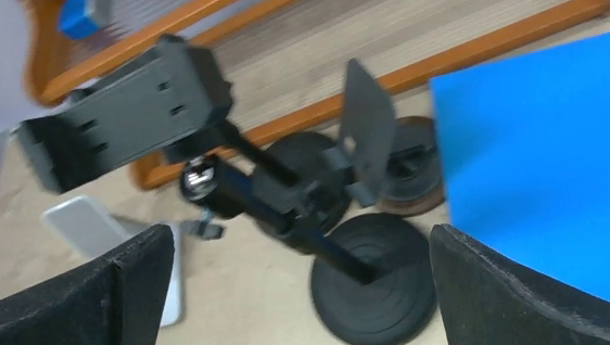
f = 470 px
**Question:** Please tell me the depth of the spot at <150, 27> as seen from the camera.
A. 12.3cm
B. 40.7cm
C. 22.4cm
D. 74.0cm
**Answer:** B. 40.7cm

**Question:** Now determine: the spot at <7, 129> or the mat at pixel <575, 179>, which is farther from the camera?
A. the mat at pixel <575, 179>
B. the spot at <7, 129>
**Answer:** B. the spot at <7, 129>

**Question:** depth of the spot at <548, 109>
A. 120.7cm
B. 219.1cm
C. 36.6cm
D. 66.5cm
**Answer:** C. 36.6cm

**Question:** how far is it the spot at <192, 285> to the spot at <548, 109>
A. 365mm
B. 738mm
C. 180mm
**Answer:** A. 365mm

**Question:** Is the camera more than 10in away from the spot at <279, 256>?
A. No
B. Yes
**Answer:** B. Yes

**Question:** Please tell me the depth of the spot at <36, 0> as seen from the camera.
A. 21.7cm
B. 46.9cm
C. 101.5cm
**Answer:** B. 46.9cm

